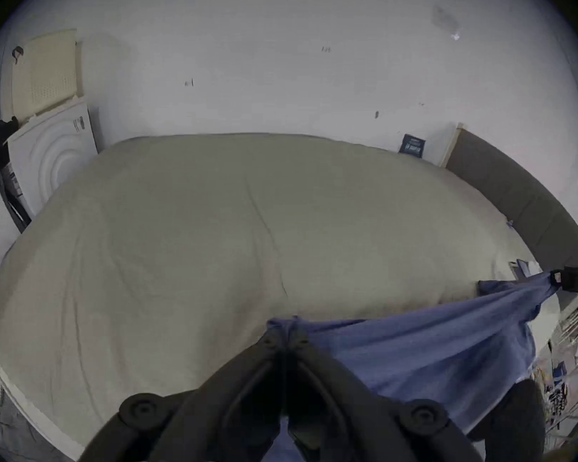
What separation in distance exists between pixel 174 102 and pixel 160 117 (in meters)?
0.111

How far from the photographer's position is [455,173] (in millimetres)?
934

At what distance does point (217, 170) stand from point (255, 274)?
0.377 m

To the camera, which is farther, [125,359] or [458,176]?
[458,176]

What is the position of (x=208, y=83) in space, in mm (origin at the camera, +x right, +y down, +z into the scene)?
(-382, -725, 759)

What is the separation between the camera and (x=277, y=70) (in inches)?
29.82

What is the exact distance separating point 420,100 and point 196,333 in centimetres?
138.2

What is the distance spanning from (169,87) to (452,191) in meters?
1.431

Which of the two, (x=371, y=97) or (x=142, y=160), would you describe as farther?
(x=371, y=97)

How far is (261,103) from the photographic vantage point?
2.820ft

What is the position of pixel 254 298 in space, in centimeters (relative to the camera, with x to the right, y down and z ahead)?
(-4.7, 9.2, 26.3)

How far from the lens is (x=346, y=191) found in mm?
516

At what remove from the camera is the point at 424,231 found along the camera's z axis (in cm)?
44.1

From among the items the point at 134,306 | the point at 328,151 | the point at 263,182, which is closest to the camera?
the point at 134,306

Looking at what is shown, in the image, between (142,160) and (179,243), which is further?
(142,160)

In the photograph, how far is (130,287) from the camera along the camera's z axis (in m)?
0.239

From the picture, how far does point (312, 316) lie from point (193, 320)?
0.521ft

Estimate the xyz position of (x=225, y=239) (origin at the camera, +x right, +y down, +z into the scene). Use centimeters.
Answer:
(-11.1, 1.3, 33.8)

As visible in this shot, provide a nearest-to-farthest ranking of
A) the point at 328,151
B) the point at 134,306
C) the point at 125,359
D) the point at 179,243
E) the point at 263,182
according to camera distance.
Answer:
the point at 125,359 < the point at 134,306 < the point at 179,243 < the point at 263,182 < the point at 328,151

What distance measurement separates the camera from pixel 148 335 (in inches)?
7.68

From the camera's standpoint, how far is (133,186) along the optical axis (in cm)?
44.9

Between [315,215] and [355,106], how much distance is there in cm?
83.0

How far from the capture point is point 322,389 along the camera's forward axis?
57 millimetres
